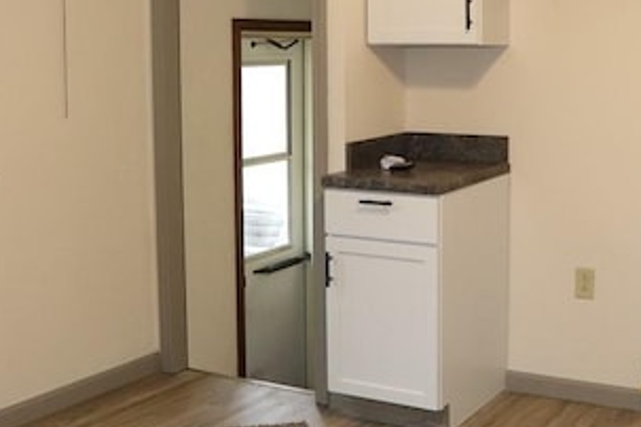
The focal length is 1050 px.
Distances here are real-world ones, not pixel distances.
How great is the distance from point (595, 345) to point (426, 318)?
2.54 ft

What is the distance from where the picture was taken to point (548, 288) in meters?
4.04

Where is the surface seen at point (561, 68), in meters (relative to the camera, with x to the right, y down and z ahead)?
(0.91, -0.54, 3.87)

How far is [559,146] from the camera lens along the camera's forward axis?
12.8 feet

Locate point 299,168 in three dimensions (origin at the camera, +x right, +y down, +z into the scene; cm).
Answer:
(-11, -25, 585)

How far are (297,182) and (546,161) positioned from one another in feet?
7.07

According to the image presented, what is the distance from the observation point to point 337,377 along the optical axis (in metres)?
3.88

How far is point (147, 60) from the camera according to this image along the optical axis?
4257 mm

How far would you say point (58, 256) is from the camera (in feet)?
13.0

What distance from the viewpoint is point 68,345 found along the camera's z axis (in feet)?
13.3

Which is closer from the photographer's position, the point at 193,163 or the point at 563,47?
the point at 563,47

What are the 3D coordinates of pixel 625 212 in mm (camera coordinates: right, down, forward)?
(1129, -2, 3823)

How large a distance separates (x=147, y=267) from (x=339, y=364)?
98 centimetres

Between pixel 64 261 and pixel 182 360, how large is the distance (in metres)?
0.77

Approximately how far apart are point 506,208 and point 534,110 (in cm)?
39

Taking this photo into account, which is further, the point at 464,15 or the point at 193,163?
the point at 193,163

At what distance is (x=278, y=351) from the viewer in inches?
223

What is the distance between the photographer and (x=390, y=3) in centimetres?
382

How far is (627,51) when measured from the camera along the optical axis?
12.2ft

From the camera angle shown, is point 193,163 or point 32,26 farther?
point 193,163

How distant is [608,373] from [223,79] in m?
2.06
